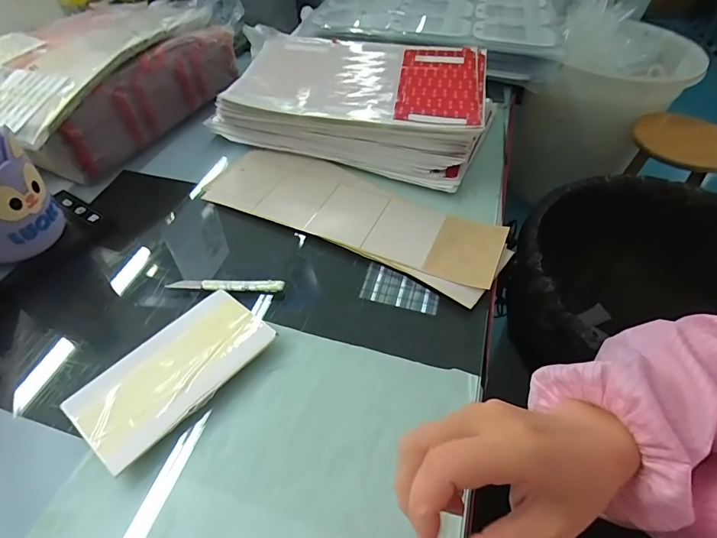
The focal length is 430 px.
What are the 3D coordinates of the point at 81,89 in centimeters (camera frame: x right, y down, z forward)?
(-30.4, -19.7, 46.7)

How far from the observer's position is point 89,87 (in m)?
0.477

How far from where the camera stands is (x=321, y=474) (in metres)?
0.300

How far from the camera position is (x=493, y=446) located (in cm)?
19.5

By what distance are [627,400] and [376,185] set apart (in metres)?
0.349

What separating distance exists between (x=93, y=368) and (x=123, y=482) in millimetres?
104

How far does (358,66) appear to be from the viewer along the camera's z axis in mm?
590

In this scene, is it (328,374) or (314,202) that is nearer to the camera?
(328,374)

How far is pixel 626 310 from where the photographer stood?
106.7 centimetres

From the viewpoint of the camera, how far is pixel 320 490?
0.962 feet

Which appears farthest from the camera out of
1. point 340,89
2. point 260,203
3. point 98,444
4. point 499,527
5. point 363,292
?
point 340,89

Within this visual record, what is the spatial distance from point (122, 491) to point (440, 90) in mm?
527

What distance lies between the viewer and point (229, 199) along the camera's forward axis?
1.628ft

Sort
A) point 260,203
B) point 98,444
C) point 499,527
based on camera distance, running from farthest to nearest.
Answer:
point 260,203 > point 98,444 > point 499,527

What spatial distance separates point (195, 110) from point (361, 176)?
0.921ft

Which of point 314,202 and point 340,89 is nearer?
point 314,202

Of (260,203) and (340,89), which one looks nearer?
(260,203)

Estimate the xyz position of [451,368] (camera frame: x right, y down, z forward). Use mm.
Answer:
(79, 84, 360)

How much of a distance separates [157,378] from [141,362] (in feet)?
0.074

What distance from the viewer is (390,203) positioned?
477 millimetres

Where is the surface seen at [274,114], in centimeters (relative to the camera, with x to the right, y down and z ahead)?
(-9.8, -18.0, 49.5)

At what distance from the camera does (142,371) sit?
0.339m

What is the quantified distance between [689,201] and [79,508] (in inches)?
42.70
